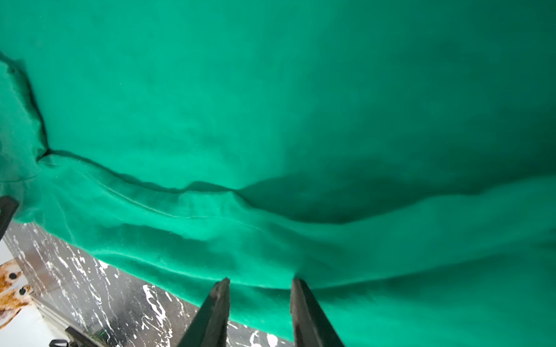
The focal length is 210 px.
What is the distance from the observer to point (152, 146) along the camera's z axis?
0.380 ft

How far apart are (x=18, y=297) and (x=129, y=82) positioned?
2.714 ft

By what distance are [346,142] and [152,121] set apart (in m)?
0.098

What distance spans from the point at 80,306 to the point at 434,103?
55.1 centimetres

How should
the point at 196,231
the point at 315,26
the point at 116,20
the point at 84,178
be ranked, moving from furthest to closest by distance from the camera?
the point at 84,178
the point at 196,231
the point at 116,20
the point at 315,26

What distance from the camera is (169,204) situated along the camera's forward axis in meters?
0.126

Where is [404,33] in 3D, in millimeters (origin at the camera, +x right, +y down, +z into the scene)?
(37, -39, 66)

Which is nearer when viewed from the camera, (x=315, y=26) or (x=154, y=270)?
(x=315, y=26)

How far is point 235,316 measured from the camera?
141 millimetres

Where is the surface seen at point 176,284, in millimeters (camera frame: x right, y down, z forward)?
(-80, 81, 159)

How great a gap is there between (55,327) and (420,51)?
2.897 ft

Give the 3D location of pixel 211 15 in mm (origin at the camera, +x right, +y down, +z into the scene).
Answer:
(-26, -57, 78)

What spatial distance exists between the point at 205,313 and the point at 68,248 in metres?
0.345

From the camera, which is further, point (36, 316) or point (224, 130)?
point (36, 316)

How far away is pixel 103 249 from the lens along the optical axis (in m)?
0.170

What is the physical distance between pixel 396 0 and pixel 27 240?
1.965 ft

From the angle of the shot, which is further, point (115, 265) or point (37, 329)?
point (37, 329)

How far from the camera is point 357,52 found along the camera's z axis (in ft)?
0.232

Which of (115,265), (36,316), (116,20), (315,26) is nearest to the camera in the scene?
(315,26)

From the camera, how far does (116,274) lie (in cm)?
23.2

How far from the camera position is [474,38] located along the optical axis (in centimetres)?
6.2

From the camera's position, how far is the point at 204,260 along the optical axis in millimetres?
133

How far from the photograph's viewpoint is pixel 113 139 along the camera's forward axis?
128 mm
